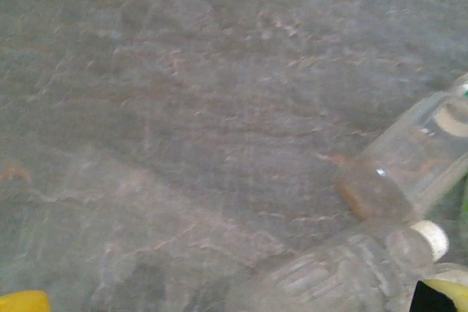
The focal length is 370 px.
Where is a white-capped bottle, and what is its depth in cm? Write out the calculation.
Position in the image: (400, 177)
Endpoints: (403, 113), (460, 179)
Span in pixels = sqrt((460 - 403)**2 + (179 - 113)**2) = 87 px
Actual span ~ 5.9 cm
Depth = focal length * actual span / span in pixels = 370 * 5.9 / 87 = 25.1 cm
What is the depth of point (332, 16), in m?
0.338
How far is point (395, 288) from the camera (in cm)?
20.7
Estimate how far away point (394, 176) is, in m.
0.232
